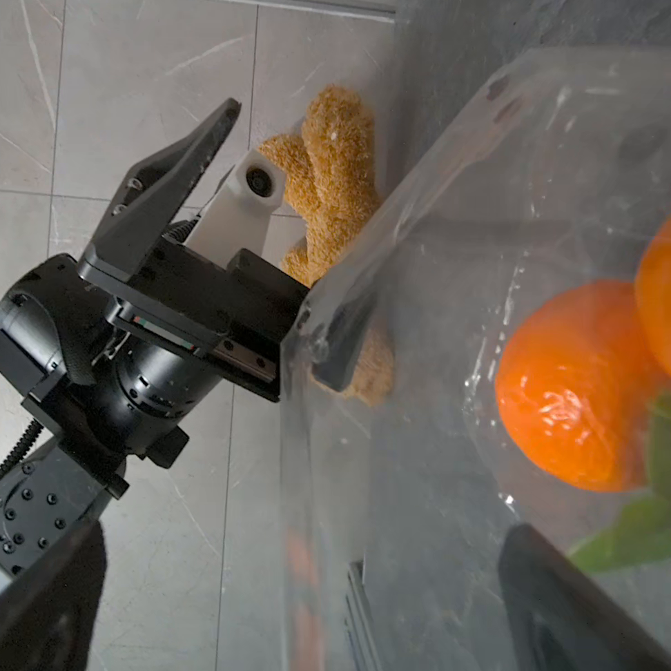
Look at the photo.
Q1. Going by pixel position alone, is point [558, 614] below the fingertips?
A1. Yes.

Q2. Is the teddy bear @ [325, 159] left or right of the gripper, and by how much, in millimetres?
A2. Around 13 mm right.

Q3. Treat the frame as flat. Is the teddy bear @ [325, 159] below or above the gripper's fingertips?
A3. The teddy bear @ [325, 159] appears above the gripper's fingertips in the frame.

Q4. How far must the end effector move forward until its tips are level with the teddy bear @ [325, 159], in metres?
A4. Looks like 0.389 m.

